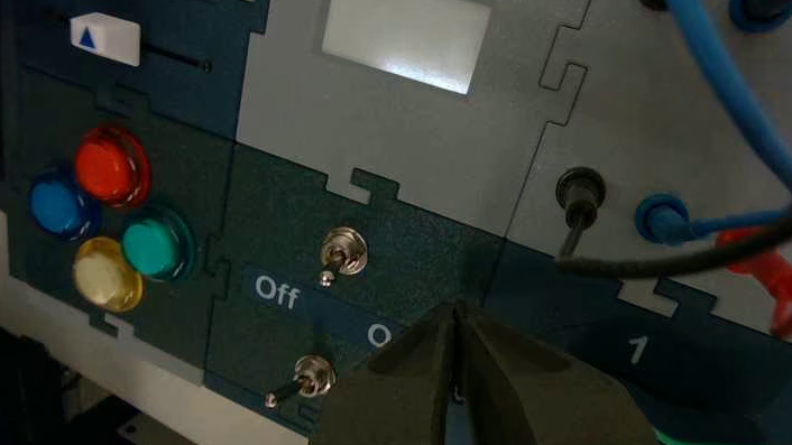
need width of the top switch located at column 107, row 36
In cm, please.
1.4 centimetres

